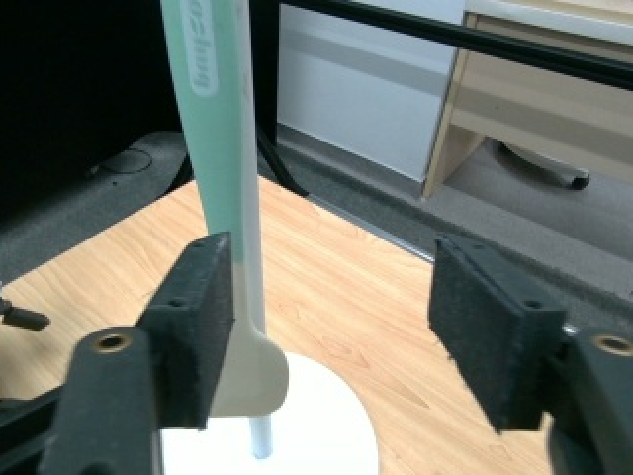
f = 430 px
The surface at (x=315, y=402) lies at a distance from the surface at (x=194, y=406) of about 0.38 m.
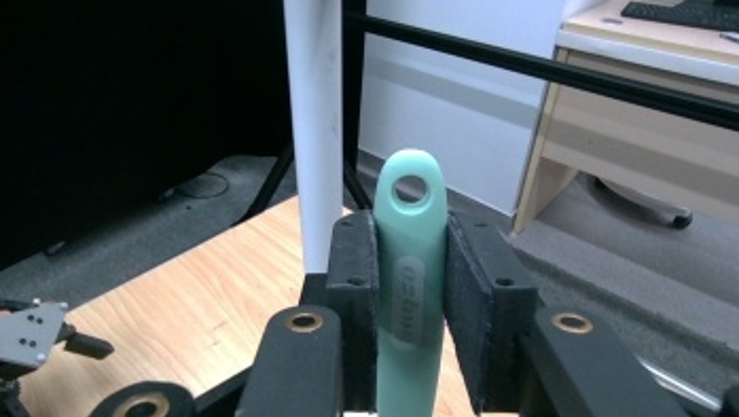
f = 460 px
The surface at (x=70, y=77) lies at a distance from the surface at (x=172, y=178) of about 0.51 m.
